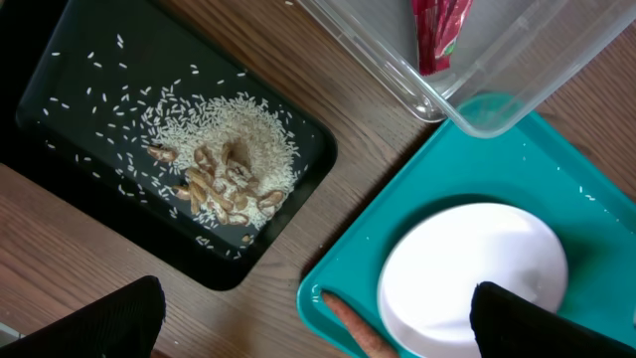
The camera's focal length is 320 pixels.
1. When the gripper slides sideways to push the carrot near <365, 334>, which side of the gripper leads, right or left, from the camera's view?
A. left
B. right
B
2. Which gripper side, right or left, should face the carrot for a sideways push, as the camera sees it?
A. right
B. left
A
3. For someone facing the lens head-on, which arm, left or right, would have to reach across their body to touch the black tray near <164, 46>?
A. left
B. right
A
